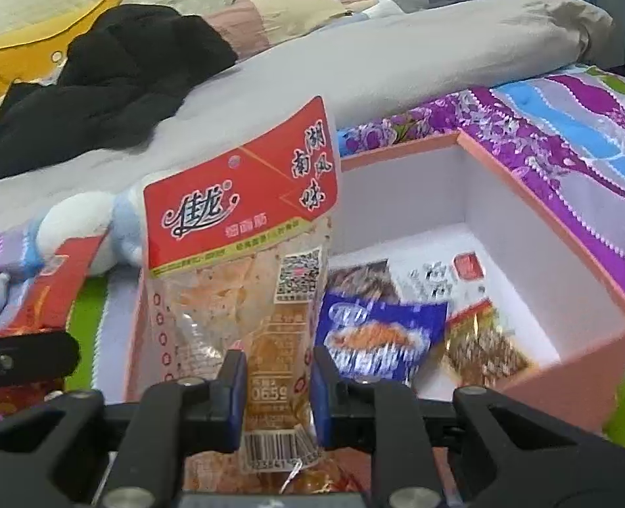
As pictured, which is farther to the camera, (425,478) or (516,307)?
(516,307)

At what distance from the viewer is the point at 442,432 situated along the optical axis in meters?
0.088

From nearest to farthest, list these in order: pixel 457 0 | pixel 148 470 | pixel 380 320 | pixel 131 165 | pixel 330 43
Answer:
pixel 148 470 → pixel 380 320 → pixel 131 165 → pixel 330 43 → pixel 457 0

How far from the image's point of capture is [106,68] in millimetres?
904

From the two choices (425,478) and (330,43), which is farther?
(330,43)

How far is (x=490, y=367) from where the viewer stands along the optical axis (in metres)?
0.391

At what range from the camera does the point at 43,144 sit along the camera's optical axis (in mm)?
794

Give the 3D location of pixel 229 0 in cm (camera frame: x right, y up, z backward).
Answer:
(-31.5, 101.2, -174.4)

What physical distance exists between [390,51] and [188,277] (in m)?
0.816

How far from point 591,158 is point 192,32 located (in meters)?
0.772

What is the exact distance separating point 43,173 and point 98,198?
0.316 meters

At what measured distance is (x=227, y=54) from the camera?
3.155 feet

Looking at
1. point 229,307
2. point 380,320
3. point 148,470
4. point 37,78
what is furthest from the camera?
point 37,78

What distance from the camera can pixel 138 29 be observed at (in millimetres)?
913

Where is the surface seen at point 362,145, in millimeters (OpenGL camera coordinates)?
(71, 152, -675)

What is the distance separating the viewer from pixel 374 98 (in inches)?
29.31

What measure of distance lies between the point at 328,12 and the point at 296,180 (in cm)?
117.4

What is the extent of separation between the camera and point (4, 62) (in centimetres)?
149.1

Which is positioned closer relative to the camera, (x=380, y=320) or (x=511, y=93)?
(x=380, y=320)

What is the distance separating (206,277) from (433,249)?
40.5 cm

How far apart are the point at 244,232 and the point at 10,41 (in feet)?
6.312

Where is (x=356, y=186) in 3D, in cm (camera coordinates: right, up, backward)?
(4.7, 7.1, -51.0)

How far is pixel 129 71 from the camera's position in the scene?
0.916 meters
